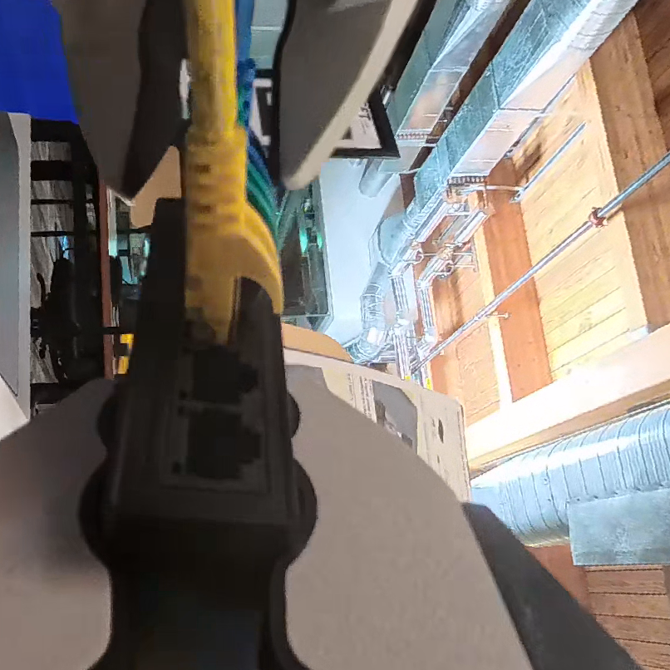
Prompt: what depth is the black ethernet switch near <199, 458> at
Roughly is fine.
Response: 8 centimeters or so.

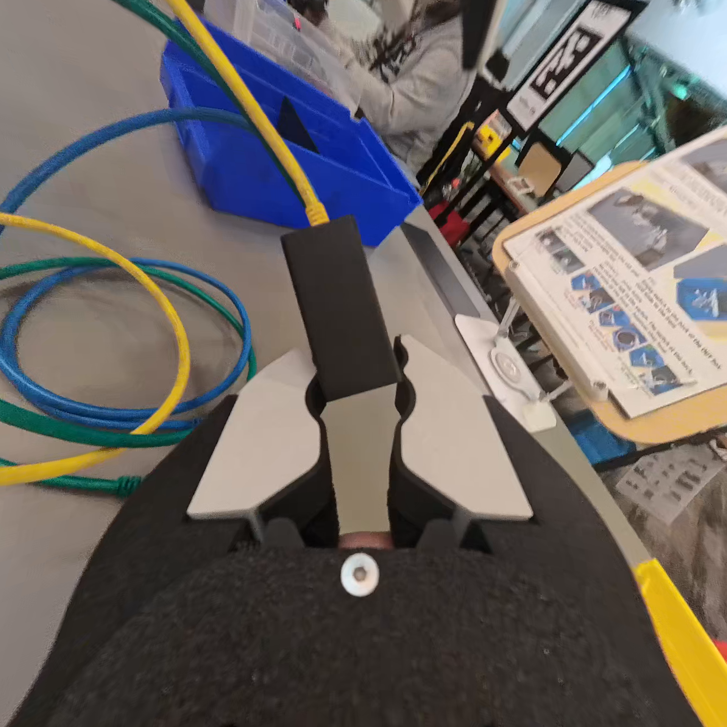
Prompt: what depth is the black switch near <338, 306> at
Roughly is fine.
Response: 9 centimeters or so.

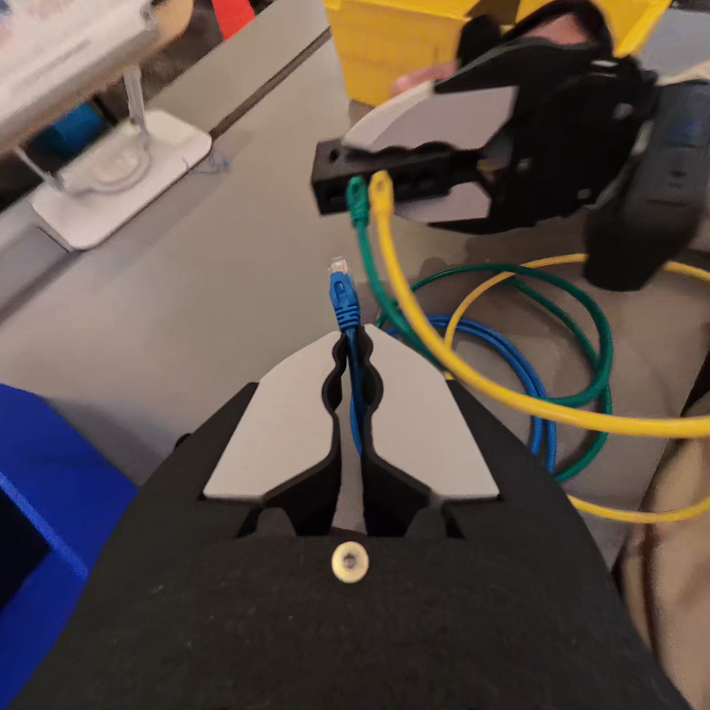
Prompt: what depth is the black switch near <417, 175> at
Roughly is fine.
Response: 18 centimeters or so.

